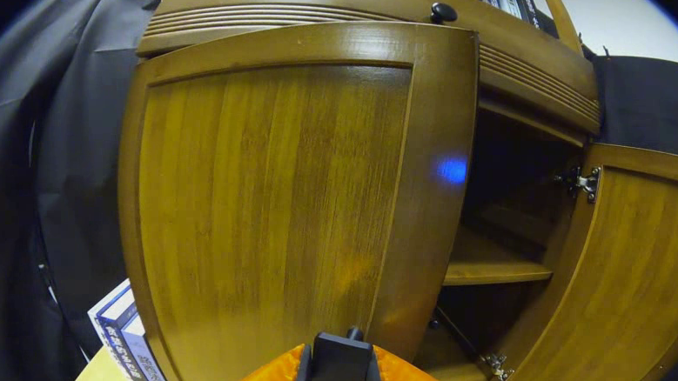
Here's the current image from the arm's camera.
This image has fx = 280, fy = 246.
<question>Say the depth of pixel x=324, y=282.
[a] 15.1cm
[b] 9.6cm</question>
<answer>a</answer>
<question>Where along the depth axis is pixel x=550, y=70, counting from the camera?
[a] 22.0cm
[b] 14.7cm</question>
<answer>a</answer>
<question>Estimate the real-world distance between pixel x=542, y=143 and pixel x=287, y=301.
[a] 42.0cm
[b] 59.8cm</question>
<answer>a</answer>
